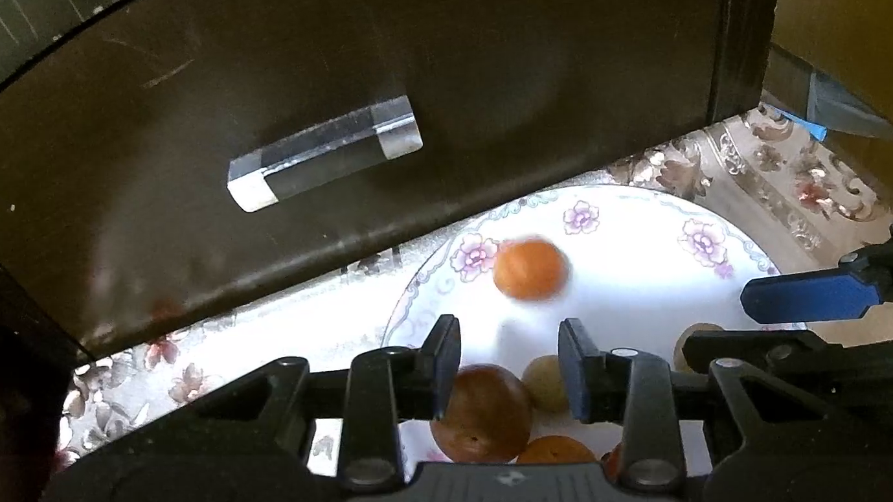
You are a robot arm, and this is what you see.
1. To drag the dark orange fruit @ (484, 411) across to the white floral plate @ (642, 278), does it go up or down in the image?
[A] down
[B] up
B
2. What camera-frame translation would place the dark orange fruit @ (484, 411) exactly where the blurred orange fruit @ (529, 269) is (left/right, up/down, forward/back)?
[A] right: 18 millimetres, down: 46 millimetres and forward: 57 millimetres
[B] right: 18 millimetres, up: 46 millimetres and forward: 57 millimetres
B
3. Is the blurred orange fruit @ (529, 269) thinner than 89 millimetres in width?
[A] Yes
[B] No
A
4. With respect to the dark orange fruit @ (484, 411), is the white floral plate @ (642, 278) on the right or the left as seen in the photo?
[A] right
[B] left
A
